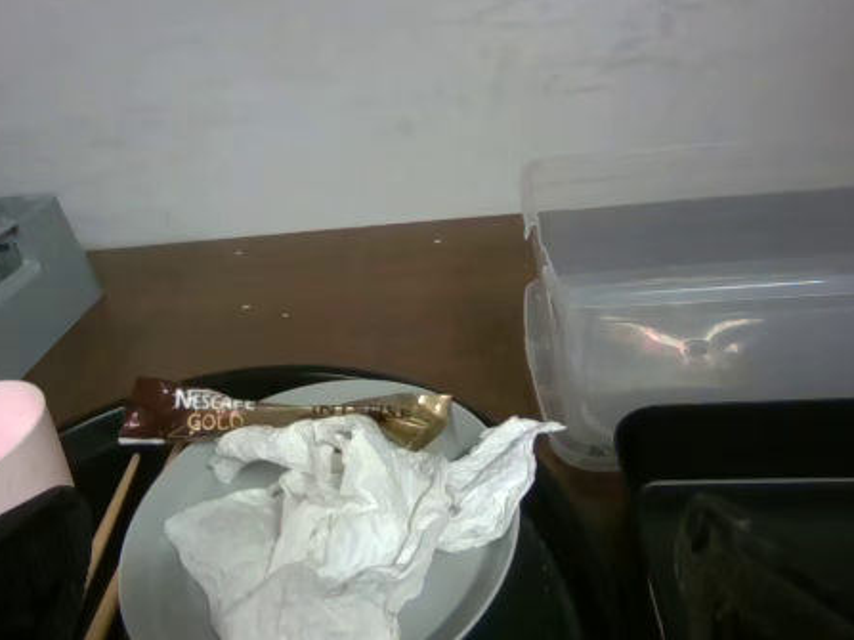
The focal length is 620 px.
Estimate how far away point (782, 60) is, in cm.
51.9
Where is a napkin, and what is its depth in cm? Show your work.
Location: (346, 507)
Edge pixels: (165, 527), (514, 527)
Apparent size = 514 - 165 = 349 px
Real size ≈ 17.2 cm
Distance = focal length · real size / apparent size = 620 · 17.2 / 349 = 30.6 cm
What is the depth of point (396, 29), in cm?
54.6
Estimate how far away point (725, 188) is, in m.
0.414
